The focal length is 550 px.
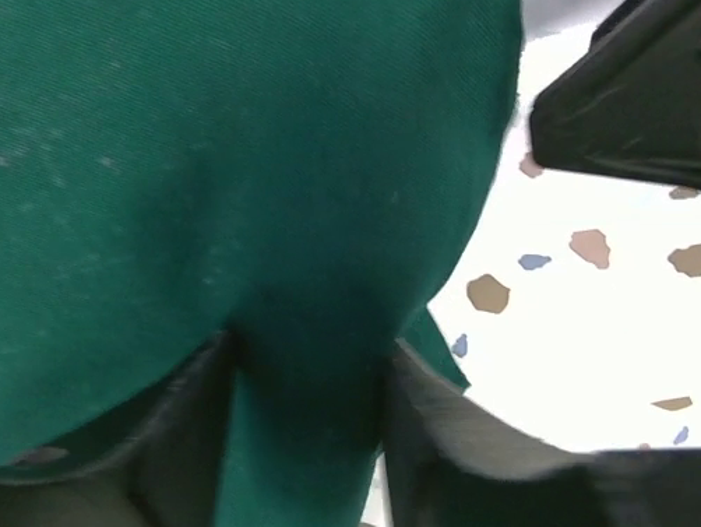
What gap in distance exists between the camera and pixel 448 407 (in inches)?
3.63

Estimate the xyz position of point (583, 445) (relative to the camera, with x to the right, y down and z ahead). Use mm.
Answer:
(103, 80, 244)

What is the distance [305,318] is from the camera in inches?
5.58

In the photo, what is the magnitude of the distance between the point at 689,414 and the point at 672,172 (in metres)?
0.188

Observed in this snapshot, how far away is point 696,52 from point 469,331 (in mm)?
144

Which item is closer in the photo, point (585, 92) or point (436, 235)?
point (585, 92)

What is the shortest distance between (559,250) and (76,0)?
170 mm

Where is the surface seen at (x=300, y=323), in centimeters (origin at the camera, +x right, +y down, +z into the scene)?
(-1.3, 1.5, 14.2)

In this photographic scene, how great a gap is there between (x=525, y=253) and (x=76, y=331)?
0.153m

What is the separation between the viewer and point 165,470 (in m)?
0.074

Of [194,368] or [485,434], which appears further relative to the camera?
[194,368]

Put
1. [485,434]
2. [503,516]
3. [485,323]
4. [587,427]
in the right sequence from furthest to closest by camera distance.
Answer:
[587,427], [485,323], [485,434], [503,516]

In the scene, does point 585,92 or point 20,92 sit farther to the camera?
point 20,92

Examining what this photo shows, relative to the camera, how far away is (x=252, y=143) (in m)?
0.137

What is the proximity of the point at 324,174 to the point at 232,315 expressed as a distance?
0.046 meters

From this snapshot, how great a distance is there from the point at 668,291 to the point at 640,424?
6.7 cm

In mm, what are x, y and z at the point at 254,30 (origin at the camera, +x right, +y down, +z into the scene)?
(-23, -55, 126)

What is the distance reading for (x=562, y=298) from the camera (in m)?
0.210

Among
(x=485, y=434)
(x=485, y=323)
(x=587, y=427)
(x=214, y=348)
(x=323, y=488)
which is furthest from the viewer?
(x=587, y=427)

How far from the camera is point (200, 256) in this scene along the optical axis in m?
0.150

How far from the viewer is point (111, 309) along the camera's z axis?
15.7 cm

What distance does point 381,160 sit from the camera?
13.3 centimetres

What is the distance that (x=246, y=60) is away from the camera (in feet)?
0.422
